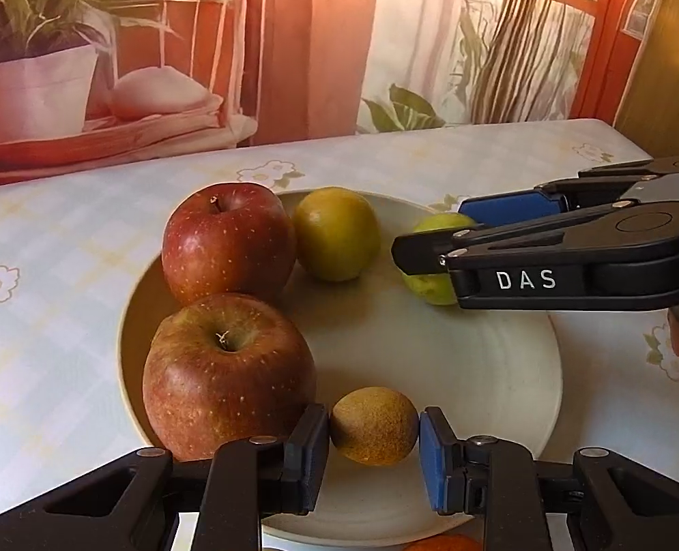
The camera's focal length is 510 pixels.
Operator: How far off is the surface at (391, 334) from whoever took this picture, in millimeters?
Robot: I'd estimate 247 millimeters.
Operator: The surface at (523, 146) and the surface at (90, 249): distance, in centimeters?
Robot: Straight line: 36.3 centimeters.
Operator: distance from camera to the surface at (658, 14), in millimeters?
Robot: Close to 508 millimeters.
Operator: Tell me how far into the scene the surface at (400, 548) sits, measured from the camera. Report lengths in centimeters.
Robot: Depth: 16.0 centimeters.
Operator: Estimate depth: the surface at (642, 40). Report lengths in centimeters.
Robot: The surface at (642, 40) sits about 54.4 centimeters away.
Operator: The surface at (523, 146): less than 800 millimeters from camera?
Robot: Yes
